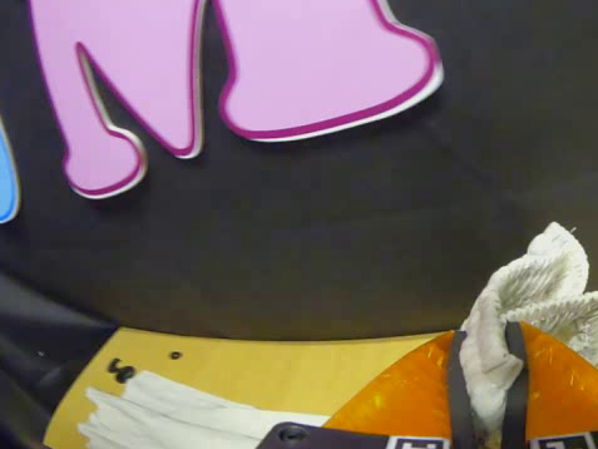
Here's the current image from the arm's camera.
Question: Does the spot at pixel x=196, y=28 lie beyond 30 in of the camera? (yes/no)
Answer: no

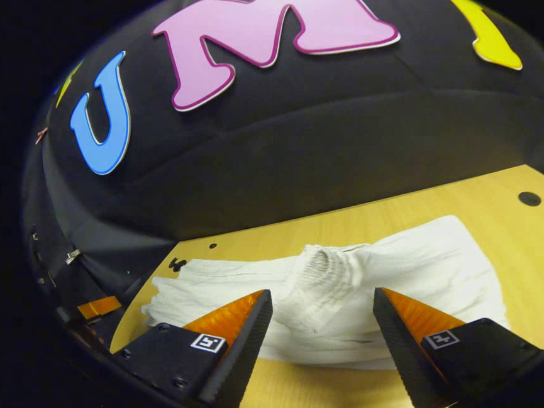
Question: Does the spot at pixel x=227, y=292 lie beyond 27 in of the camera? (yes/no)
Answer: no

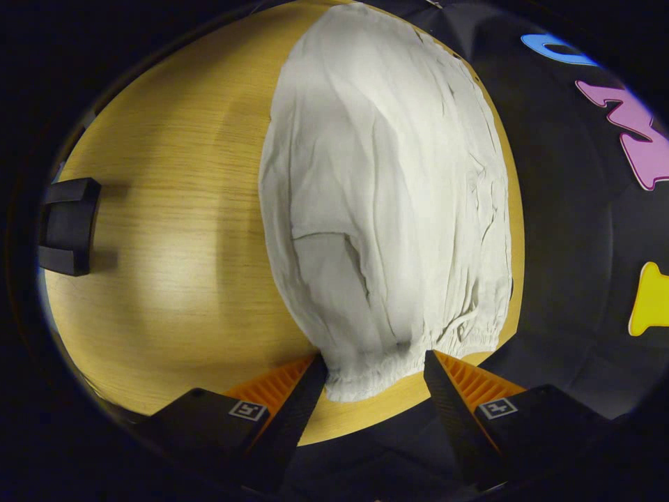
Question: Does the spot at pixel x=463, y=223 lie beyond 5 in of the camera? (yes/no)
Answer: yes

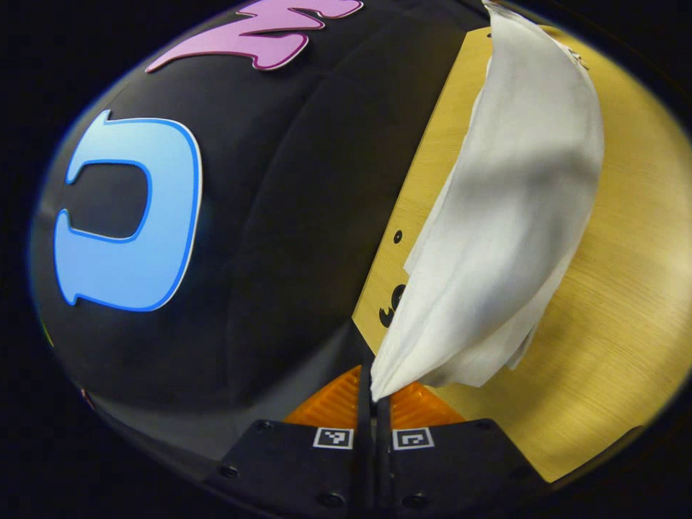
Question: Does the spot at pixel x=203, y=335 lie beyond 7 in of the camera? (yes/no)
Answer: yes

